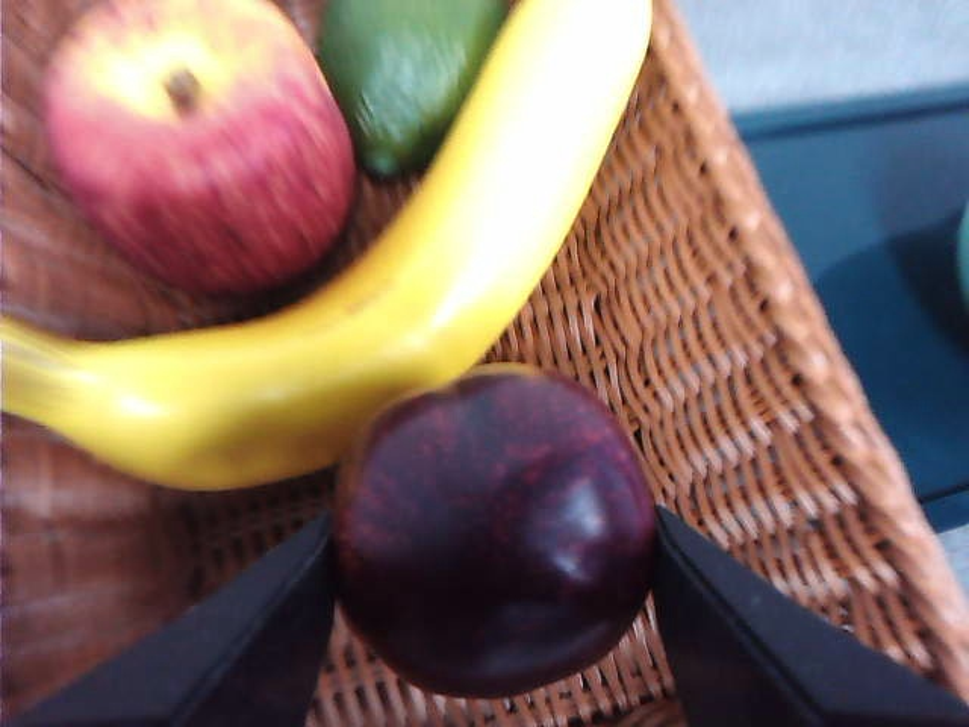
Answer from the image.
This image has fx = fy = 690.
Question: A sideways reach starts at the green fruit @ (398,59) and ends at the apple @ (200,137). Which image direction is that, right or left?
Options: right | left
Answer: left

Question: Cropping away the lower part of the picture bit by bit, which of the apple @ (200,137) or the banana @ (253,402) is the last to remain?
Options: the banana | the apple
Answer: the apple

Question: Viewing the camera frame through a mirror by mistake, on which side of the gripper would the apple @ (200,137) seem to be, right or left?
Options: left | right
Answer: right

